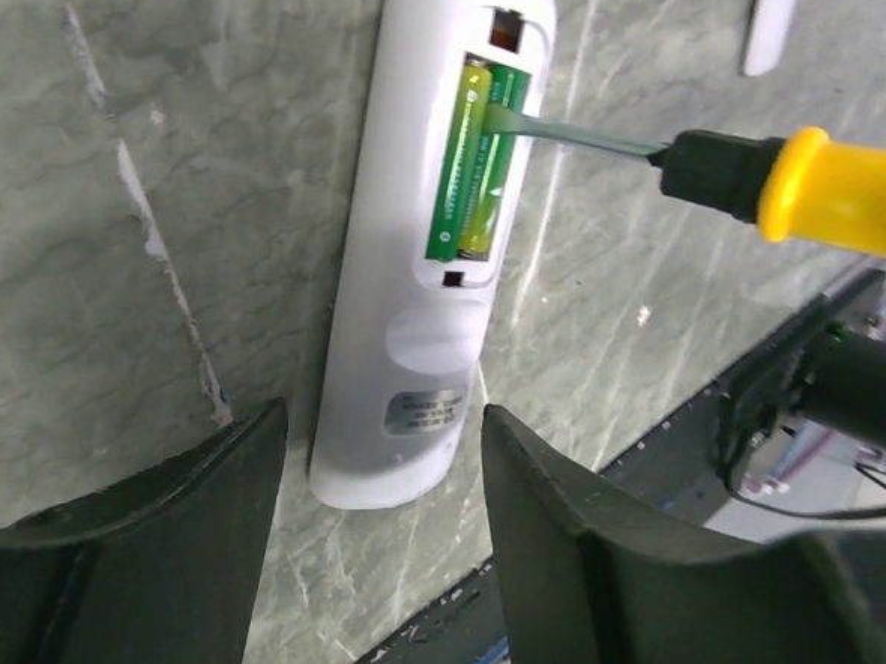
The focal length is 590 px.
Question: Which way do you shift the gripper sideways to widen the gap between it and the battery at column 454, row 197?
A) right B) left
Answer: B

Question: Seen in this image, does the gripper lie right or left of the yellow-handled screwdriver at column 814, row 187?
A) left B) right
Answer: A

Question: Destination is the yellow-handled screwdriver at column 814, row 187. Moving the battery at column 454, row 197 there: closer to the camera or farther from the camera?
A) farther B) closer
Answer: B

